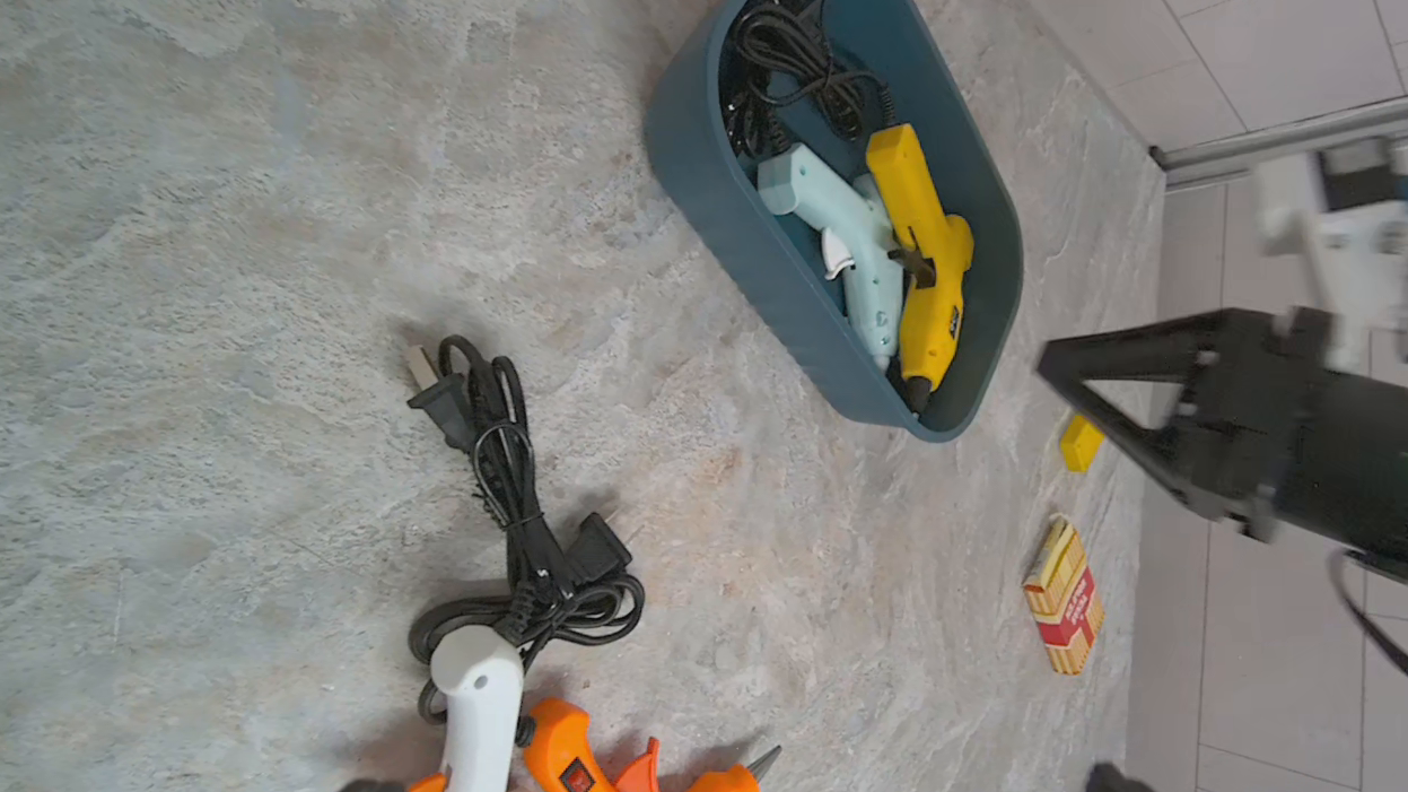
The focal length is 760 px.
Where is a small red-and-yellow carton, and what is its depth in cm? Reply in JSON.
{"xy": [1064, 599], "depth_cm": 59.9}
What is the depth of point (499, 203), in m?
0.309
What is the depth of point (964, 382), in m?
0.466
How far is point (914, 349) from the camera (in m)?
0.450
